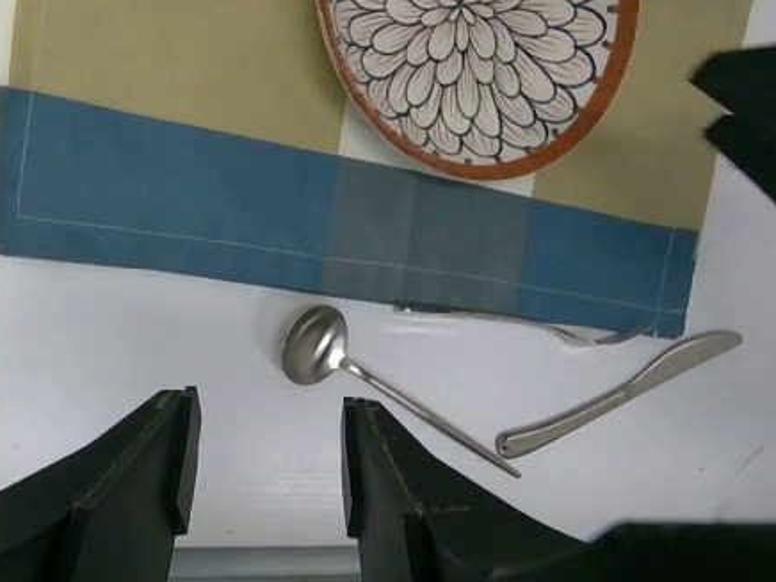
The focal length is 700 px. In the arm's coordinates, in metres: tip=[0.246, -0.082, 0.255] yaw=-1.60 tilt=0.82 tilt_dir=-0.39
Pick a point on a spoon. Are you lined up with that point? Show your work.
Spoon: pixel (315, 342)
Going straight down, the gripper lands at: (126, 308)
Gap right in the image ≈ 0.105 m
Gap up in the image ≈ -0.021 m
Image right, in the arm's axes = (cos(yaw), sin(yaw)) = (cos(-1.60), sin(-1.60)) = (-0.029, -1.000)
Image up, in the arm's axes = (-sin(yaw), cos(yaw)) = (1.000, -0.029)
Move = gap right × image right + gap up × image up = 0.105 × (-0.029, -1.000) + (-0.021) × (1.000, -0.029) = (-0.024, -0.104) m
New position = tip + move = (0.246, -0.082) + (-0.024, -0.104) = (0.222, -0.186) m
Distance to move = √((-0.024)² + (-0.104)²) = 0.107 m
Lined up (within 0.02 m)? 0.107 ≥ 0.02, so no
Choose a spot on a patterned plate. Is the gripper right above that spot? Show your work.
Patterned plate: pixel (477, 15)
Going straight down, the gripper lands at: (126, 308)
Gap right in the image ≈ 0.205 m
Gap up in the image ≈ 0.171 m
Image right, in the arm's axes = (cos(yaw), sin(yaw)) = (cos(-1.60), sin(-1.60)) = (-0.029, -1.000)
Image up, in the arm's axes = (-sin(yaw), cos(yaw)) = (1.000, -0.029)
Move = gap right × image right + gap up × image up = 0.205 × (-0.029, -1.000) + 0.171 × (1.000, -0.029) = (0.165, -0.210) m
New position = tip + move = (0.246, -0.082) + (0.165, -0.210) = (0.411, -0.292) m
Distance to move = √(0.165² + (-0.210)²) = 0.267 m
Lined up (within 0.02 m)? 0.267 ≥ 0.02, so no
